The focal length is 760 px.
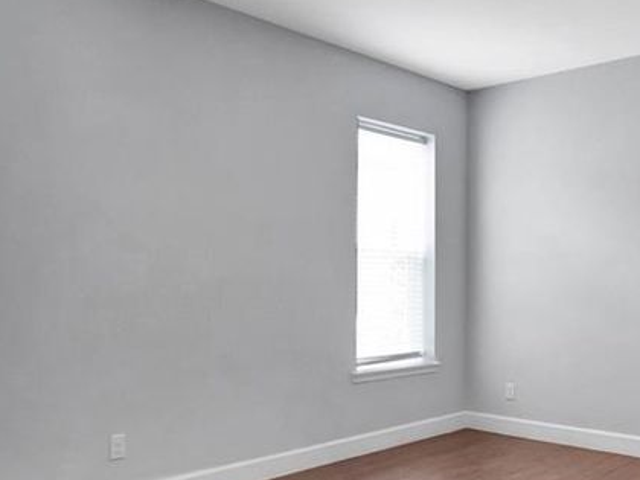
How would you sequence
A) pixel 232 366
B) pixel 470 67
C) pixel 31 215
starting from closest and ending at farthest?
pixel 31 215 → pixel 232 366 → pixel 470 67

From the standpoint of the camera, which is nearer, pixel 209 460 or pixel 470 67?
pixel 209 460

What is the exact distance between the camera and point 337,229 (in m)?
5.14

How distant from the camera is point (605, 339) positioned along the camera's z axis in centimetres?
522

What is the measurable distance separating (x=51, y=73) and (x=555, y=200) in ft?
11.6

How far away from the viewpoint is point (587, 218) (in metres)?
5.40

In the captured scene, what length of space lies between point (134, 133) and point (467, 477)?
9.06 feet

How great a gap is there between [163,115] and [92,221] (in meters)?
0.72

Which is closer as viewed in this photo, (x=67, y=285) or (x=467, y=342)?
(x=67, y=285)

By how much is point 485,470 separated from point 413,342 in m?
1.36

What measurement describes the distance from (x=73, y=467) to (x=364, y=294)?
2.33m

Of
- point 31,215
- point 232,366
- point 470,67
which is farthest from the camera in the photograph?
point 470,67

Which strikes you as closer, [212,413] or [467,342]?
[212,413]

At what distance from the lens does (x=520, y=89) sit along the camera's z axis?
231 inches

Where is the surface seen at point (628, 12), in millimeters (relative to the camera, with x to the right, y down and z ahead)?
(1784, -1302, 4301)

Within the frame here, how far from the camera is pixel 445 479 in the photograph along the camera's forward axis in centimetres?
453

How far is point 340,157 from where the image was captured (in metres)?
5.18

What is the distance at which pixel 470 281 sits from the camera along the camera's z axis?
6.16m

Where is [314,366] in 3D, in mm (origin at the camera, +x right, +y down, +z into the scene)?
(-20, 825, 4928)

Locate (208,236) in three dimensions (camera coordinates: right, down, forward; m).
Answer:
(-0.61, -0.01, 4.43)

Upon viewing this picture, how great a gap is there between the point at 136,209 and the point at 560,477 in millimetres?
2933

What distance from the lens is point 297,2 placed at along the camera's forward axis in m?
4.40

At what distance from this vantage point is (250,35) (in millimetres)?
4694
